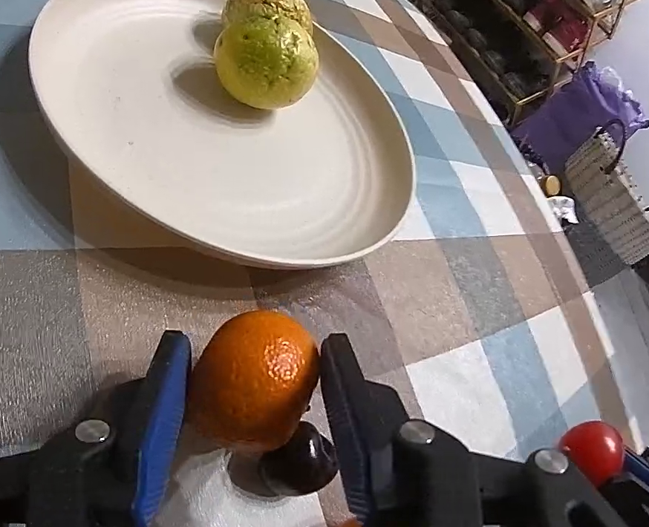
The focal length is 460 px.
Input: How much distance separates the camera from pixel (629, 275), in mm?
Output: 2022
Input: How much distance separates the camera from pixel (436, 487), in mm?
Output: 70
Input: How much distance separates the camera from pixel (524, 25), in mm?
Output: 1338
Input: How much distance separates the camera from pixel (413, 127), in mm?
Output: 328
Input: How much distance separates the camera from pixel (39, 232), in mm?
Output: 135
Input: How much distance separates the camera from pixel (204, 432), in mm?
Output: 119
